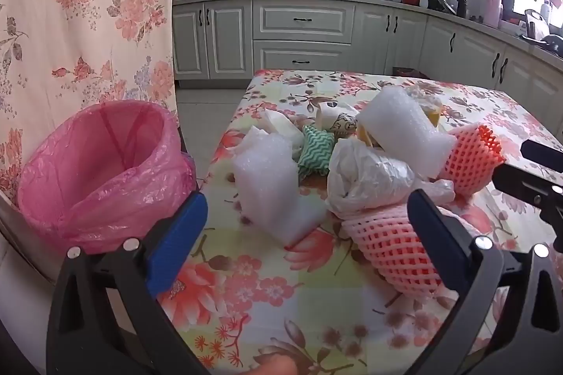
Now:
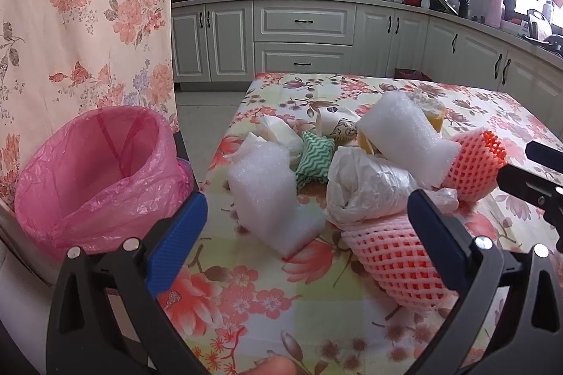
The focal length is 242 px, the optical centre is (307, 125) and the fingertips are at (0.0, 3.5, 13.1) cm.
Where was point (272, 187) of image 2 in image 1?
[275, 177]
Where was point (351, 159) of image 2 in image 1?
[351, 151]
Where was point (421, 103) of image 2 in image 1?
[418, 98]
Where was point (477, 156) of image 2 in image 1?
[472, 150]
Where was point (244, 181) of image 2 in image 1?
[249, 170]
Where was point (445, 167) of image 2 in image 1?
[441, 159]
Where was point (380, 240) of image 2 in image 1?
[379, 227]
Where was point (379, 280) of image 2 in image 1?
[379, 267]
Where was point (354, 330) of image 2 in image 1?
[355, 317]
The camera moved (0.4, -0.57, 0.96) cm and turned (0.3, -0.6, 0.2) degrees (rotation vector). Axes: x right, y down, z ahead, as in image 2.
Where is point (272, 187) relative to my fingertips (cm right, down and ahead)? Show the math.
Match in image 1: (275, 177)
Lens distortion: small
Without the rotation = (275, 177) rotated by (-0.3, 0.6, -0.2) degrees = (278, 178)
Shift in y = 178 − 187 = -9 px, too small to triangulate
Depth ≈ 19.4 cm
Right of the camera = (x − centre x) × depth ÷ focal length = (272 − 307) × 19.4 ÷ 242 = -2.8 cm
Down from the camera = (y − centre y) × depth ÷ focal length = (187 − 125) × 19.4 ÷ 242 = 5.0 cm
Offset = (right, down, depth) − fingertips = (-2.8, 5.0, 19.4) − (0.0, 3.5, 13.1) = (-2.8, 1.5, 6.3) cm
Between the fingers? no
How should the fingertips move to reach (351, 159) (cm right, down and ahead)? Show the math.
Match in image 1: (351, 151)
Lens distortion: small
Without the rotation = (351, 151) rotated by (-0.3, 0.6, -0.2) degrees = (354, 152)
Shift in y = 152 − 159 = -7 px, too small to triangulate
Depth ≈ 22.4 cm
Right of the camera = (x − centre x) × depth ÷ focal length = (351 − 307) × 22.4 ÷ 242 = 4.1 cm
Down from the camera = (y − centre y) × depth ÷ focal length = (159 − 125) × 22.4 ÷ 242 = 3.1 cm
Offset = (right, down, depth) − fingertips = (4.1, 3.1, 22.4) − (0.0, 3.5, 13.1) = (4.1, -0.4, 9.3) cm
Between the fingers? no
